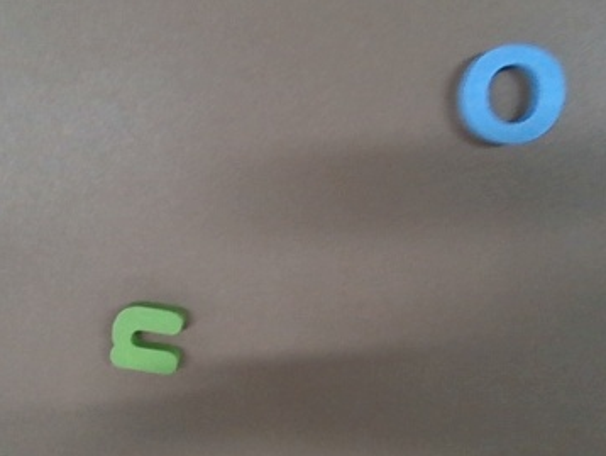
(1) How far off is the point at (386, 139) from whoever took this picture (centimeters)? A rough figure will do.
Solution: ~23 centimetres.
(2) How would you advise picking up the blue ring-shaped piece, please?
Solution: Grip it gently by its opposite outer edges and lift it straight off the surface.
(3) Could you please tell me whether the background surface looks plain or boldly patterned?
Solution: Plain, with soft shadows
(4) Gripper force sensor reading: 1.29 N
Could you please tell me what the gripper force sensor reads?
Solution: The gripper force sensor reads 1.29 N.
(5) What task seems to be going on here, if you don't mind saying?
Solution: Possibly picking up or arranging toy letters
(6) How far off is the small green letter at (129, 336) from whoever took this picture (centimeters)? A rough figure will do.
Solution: ~23 centimetres.
